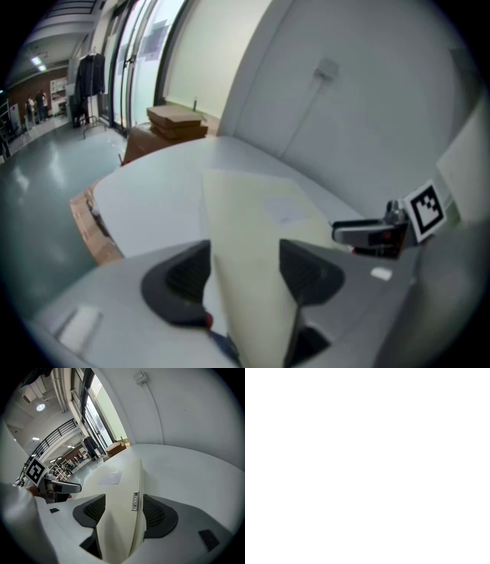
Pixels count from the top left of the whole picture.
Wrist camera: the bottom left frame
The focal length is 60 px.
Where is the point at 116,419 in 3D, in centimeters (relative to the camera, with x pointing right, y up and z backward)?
(-11.8, 97.5, -101.3)

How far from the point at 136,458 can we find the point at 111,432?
1.393m

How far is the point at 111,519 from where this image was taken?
0.291ft

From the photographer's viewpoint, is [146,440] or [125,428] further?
[125,428]

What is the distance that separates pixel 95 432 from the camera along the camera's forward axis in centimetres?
195.8

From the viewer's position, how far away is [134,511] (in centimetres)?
8.6

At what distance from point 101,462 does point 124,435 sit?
79.53 inches

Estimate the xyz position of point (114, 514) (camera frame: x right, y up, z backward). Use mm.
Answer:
(-16, -97, -95)

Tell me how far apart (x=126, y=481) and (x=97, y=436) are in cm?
278.5

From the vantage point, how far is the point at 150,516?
0.059 m

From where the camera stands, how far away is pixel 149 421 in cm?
34.1

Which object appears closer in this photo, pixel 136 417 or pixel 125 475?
pixel 125 475

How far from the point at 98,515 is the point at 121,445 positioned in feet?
2.293

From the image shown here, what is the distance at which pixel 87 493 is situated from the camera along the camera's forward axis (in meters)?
0.141

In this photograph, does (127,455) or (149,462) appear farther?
(127,455)

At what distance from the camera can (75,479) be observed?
271.3 cm

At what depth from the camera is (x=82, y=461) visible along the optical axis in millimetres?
3969
